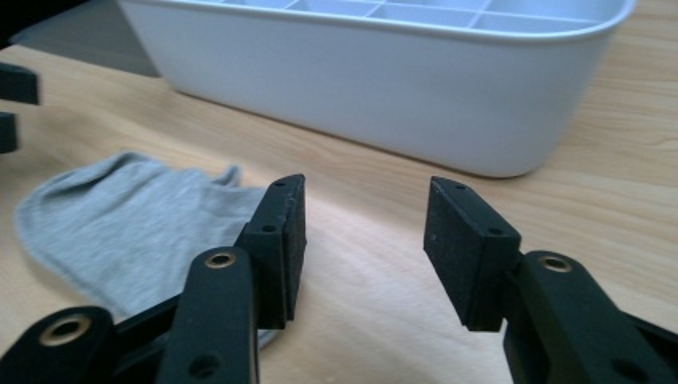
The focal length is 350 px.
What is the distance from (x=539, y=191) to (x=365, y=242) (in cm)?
9.3

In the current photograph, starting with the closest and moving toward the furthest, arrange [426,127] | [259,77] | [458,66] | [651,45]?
1. [458,66]
2. [426,127]
3. [259,77]
4. [651,45]

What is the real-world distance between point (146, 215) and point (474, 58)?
17.0 cm

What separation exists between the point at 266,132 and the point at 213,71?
0.055 metres

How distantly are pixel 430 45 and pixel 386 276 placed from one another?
0.099 m

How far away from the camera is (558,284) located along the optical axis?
60 mm

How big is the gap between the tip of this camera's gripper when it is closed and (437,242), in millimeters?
27

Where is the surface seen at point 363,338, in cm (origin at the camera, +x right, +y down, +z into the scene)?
(1.0, 5.8, 13.7)

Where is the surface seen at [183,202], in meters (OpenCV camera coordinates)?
(-0.080, 0.006, 0.179)

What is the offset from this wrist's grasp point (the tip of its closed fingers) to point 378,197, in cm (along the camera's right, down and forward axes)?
(1.2, -0.3, 7.3)

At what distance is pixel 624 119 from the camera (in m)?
0.204

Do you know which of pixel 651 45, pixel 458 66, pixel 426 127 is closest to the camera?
pixel 458 66

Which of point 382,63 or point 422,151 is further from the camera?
point 422,151

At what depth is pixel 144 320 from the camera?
65mm

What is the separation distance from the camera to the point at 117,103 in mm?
289

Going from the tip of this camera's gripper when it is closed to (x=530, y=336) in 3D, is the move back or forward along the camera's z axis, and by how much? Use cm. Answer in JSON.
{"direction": "back", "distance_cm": 5.0}

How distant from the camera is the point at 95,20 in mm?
435

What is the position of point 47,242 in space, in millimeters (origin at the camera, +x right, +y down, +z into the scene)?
(-146, 25, 173)

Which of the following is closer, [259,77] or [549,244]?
[549,244]

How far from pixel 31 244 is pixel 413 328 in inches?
7.46

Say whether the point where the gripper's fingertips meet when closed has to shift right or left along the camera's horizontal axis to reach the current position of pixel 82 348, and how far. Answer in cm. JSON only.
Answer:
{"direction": "left", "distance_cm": 4.7}

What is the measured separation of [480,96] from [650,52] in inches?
7.90

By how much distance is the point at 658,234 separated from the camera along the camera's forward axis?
0.151 metres

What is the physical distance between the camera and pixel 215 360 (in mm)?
49

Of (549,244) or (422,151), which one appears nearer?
(549,244)

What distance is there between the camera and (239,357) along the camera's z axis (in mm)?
48

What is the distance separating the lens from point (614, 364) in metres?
0.046
